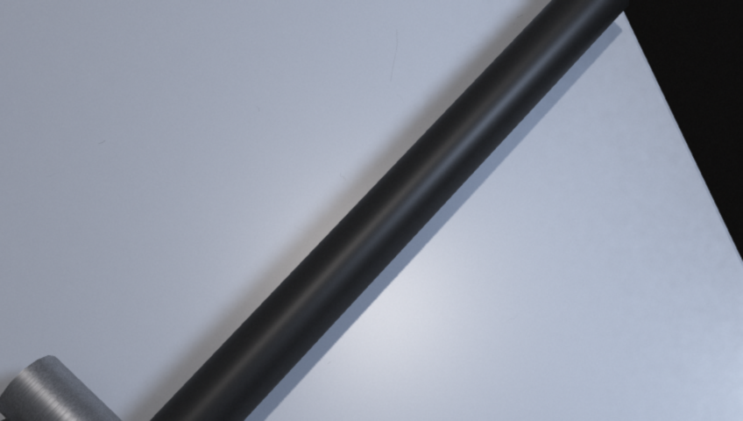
How far is the surface at [52, 399] located from the surface at [659, 25]? Roughly is fine. Spell it out.
fifty centimetres

The surface at [245, 360] to the surface at [626, 247], how far? Roughly is fine. Spell it out.
sixteen centimetres

What is the distance between the surface at [322, 202] and the surface at [241, 417], measured point to point? Roughly is fine. Spell it out.
nine centimetres

What's the depth of the surface at [626, 247] in this frame? Roughly is fine. Spell it out.
forty-three centimetres

